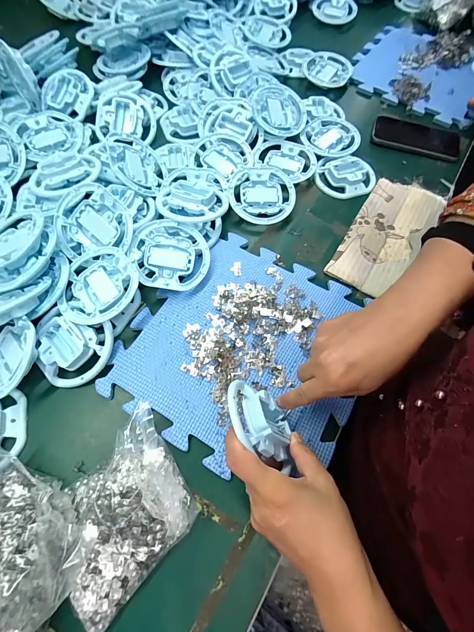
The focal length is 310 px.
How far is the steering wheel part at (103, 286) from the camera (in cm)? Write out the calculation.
Edge pixels: (65, 288), (137, 288)
Real span ≈ 9.0 cm
Span in pixels = 137 - 65 = 72 px
Distance from the camera = focal length · real span / span in pixels = 310 · 9.0 / 72 = 38.8 cm
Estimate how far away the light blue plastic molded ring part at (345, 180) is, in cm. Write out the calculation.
Edge pixels: (314, 177), (376, 177)
Real span ≈ 10.5 cm
Span in pixels = 376 - 314 = 62 px
Distance from the camera = focal length · real span / span in pixels = 310 · 10.5 / 62 = 52.5 cm
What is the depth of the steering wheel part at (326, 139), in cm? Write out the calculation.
Edge pixels: (299, 135), (360, 139)
Real span ≈ 11.1 cm
Span in pixels = √((360 - 299)² + (139 - 135)²) = 61 px
Distance from the camera = focal length · real span / span in pixels = 310 · 11.1 / 61 = 56.4 cm
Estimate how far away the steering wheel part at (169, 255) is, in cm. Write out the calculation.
Edge pixels: (128, 255), (210, 255)
Real span ≈ 11.2 cm
Span in pixels = 210 - 128 = 82 px
Distance from the camera = focal length · real span / span in pixels = 310 · 11.2 / 82 = 42.3 cm
